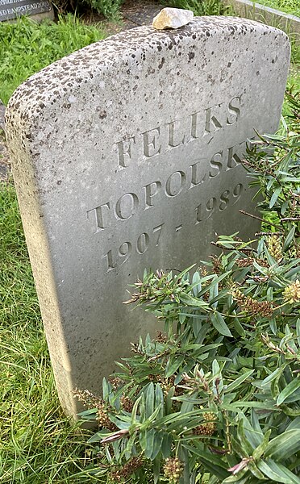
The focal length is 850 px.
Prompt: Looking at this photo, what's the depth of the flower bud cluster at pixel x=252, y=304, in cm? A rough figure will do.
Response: roughly 137 centimetres

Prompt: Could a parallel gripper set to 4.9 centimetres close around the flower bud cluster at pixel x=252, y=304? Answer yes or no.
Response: yes

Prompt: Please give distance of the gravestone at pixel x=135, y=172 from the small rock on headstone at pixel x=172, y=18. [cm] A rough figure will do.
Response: roughly 30 centimetres

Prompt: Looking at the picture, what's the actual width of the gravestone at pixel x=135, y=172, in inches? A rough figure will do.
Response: roughly 21 inches

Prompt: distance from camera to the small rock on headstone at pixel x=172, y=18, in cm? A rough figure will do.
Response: roughly 164 centimetres

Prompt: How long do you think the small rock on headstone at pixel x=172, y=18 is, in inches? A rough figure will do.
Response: roughly 3 inches

